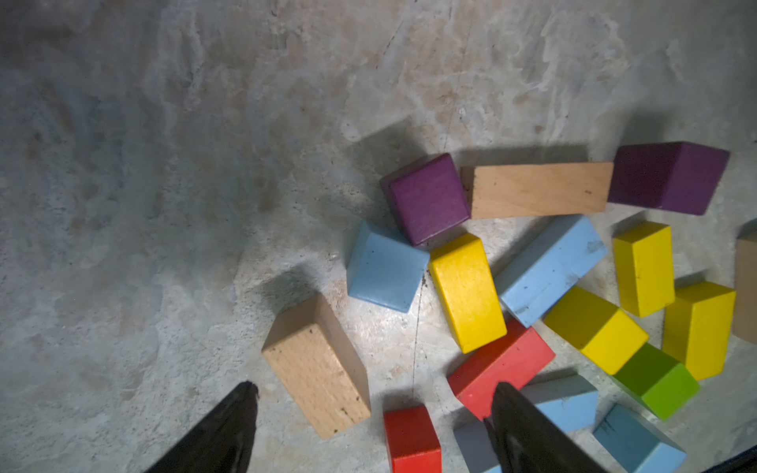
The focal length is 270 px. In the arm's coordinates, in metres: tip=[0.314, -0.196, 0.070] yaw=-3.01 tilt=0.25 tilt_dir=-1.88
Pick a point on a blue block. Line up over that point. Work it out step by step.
Blue block: at (387, 265)
Where the gripper would land: (362, 305)
Offset right in the picture ≈ 0.010 m
Offset up in the picture ≈ 0.033 m
Picture right, in the arm's axes = (cos(yaw), sin(yaw)) = (cos(-3.01), sin(-3.01)) = (-0.991, -0.131)
Picture up, in the arm's axes = (-sin(yaw), cos(yaw)) = (0.131, -0.991)
Move = offset right × picture right + offset up × picture up = 0.010 × (-0.991, -0.131) + 0.033 × (0.131, -0.991) = (-0.006, -0.034) m
New position = tip + move = (0.314, -0.196) + (-0.006, -0.034) = (0.308, -0.230) m
Distance to move = √((-0.006)² + (-0.034)²) = 0.035 m
Lined up to begin with (within 0.02 m)? 0.035 ≥ 0.02, so no
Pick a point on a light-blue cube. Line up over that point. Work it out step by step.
Light-blue cube: at (566, 398)
Where the gripper would land: (362, 305)
Offset right in the picture ≈ 0.132 m
Offset up in the picture ≈ -0.064 m
Picture right, in the arm's axes = (cos(yaw), sin(yaw)) = (cos(-3.01), sin(-3.01)) = (-0.991, -0.131)
Picture up, in the arm's axes = (-sin(yaw), cos(yaw)) = (0.131, -0.991)
Move = offset right × picture right + offset up × picture up = 0.132 × (-0.991, -0.131) + (-0.064) × (0.131, -0.991) = (-0.139, 0.046) m
New position = tip + move = (0.314, -0.196) + (-0.139, 0.046) = (0.175, -0.150) m
Distance to move = √((-0.139)² + 0.046²) = 0.146 m
Lined up to begin with (within 0.02 m)? 0.146 ≥ 0.02, so no
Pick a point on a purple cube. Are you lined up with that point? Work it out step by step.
Purple cube: at (666, 176)
Where the gripper would land: (362, 305)
Offset right in the picture ≈ 0.146 m
Offset up in the picture ≈ 0.068 m
Picture right, in the arm's axes = (cos(yaw), sin(yaw)) = (cos(-3.01), sin(-3.01)) = (-0.991, -0.131)
Picture up, in the arm's axes = (-sin(yaw), cos(yaw)) = (0.131, -0.991)
Move = offset right × picture right + offset up × picture up = 0.146 × (-0.991, -0.131) + 0.068 × (0.131, -0.991) = (-0.136, -0.087) m
New position = tip + move = (0.314, -0.196) + (-0.136, -0.087) = (0.178, -0.283) m
Distance to move = √((-0.136)² + (-0.087)²) = 0.161 m
Lined up (within 0.02 m)? 0.161 ≥ 0.02, so no
